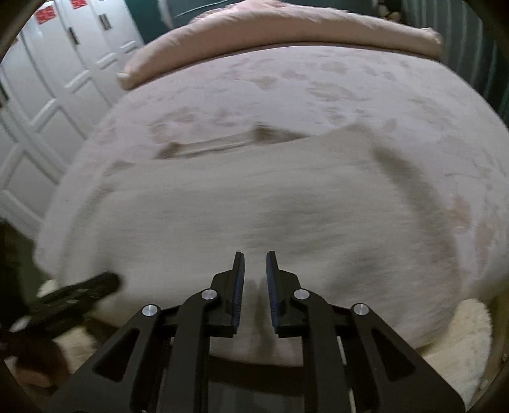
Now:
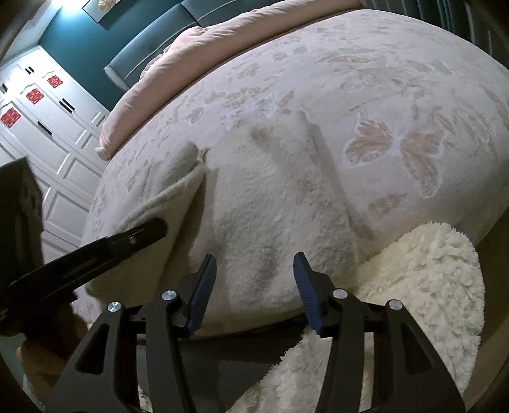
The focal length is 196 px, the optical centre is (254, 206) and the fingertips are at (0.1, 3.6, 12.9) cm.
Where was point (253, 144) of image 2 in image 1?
[377, 166]
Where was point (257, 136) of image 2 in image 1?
[385, 159]
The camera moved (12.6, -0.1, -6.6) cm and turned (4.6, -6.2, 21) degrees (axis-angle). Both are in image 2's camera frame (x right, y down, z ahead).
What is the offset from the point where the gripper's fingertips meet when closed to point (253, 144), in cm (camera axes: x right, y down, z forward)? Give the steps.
Match in image 1: (377, 166)
Lens distortion: too large to triangulate
Estimated depth: about 21.7 cm
Right of the camera: about -0.1 cm
Down from the camera: about -7.1 cm
Offset = (right, down, depth) - fingertips = (-0.1, -7.1, 21.7) - (0.1, 3.6, 12.9) = (-0.2, -10.7, 8.8) cm
Between the fingers? no
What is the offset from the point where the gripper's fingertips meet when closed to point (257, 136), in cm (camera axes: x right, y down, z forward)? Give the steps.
Match in image 1: (385, 159)
Lens distortion: too large to triangulate
Estimated depth: about 22.1 cm
Right of the camera: about 0.3 cm
Down from the camera: about -8.2 cm
Offset = (right, down, depth) - fingertips = (0.3, -8.2, 22.1) - (0.1, 3.6, 12.9) = (0.2, -11.8, 9.2) cm
Between the fingers? no
